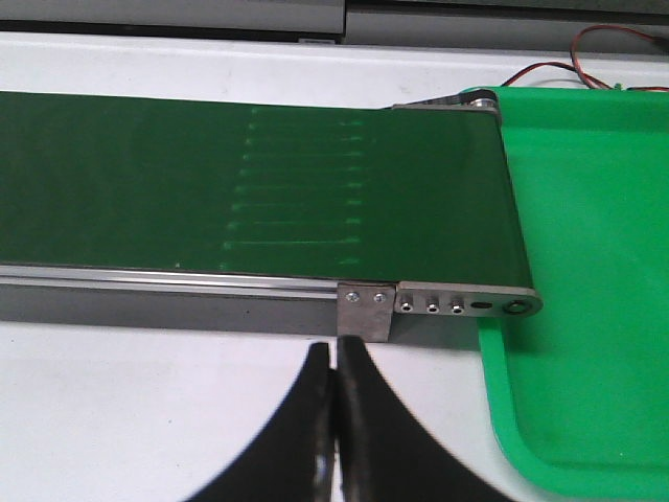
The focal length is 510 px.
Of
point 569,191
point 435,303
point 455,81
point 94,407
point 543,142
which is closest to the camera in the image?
point 435,303

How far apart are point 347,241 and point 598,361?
179 millimetres

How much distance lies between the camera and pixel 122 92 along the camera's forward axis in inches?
19.13

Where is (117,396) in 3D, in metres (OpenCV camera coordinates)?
(-0.131, 0.097, 0.317)

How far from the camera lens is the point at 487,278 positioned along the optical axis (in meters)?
0.289

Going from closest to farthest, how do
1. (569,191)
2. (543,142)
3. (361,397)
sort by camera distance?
(361,397), (569,191), (543,142)

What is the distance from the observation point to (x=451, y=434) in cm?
30.6

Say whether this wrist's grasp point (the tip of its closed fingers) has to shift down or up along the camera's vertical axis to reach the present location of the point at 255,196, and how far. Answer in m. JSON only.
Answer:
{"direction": "up", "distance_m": 0.059}

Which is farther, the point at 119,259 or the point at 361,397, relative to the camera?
the point at 119,259

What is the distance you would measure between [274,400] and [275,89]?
0.299 m

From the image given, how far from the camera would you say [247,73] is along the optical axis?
1.659 ft

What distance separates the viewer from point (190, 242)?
0.303 m

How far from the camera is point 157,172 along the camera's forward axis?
33.5cm

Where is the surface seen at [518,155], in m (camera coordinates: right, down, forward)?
(0.160, -0.071, 0.441)

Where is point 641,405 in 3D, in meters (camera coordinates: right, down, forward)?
(0.187, 0.100, 0.313)

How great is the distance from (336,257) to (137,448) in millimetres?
159

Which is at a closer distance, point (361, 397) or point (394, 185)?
point (361, 397)

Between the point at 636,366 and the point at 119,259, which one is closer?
the point at 119,259

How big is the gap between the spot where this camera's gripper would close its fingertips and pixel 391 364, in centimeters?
22.5

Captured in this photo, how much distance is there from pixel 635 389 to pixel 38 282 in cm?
36.3

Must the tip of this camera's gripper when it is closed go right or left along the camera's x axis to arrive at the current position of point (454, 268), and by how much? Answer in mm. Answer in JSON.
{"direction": "right", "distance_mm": 67}

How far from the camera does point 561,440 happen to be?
302 mm

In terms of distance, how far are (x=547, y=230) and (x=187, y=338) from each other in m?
0.274

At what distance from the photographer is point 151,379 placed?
0.325 meters

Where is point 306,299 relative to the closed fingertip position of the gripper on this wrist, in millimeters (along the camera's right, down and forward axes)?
(-17, 4, 184)

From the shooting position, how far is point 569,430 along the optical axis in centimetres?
30.5

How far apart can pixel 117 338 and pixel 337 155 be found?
0.621ft
